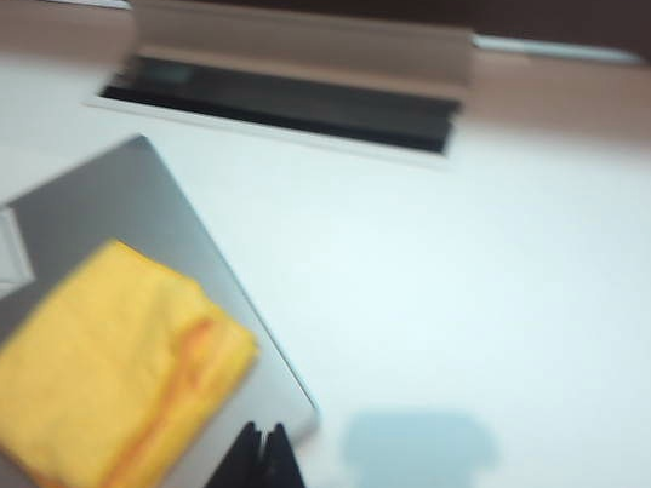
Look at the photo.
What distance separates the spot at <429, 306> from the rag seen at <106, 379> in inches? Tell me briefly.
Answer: approx 8.8 in
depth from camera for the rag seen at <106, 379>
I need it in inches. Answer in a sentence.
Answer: It's about 14.0 in away.
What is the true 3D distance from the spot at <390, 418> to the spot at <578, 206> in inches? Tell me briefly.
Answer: approx 8.5 in
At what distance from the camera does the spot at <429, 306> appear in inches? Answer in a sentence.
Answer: Its depth is about 15.6 in.
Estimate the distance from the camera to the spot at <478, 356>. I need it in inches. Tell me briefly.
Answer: Around 14.7 in.
